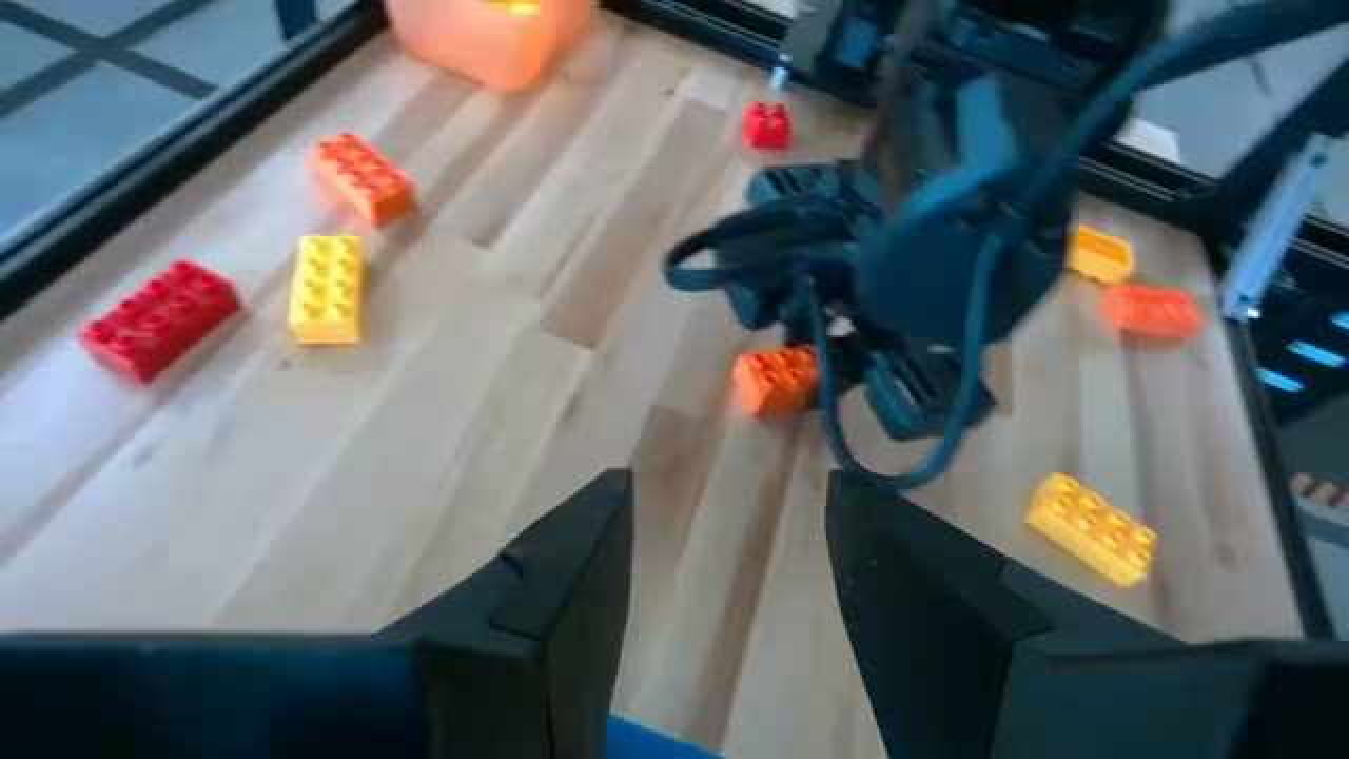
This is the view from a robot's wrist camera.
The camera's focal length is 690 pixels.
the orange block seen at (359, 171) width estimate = 1.4 inches
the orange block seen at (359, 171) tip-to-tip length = 2.8 inches
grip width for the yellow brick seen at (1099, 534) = 1.4 inches
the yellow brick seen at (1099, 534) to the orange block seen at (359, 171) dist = 19.2 inches
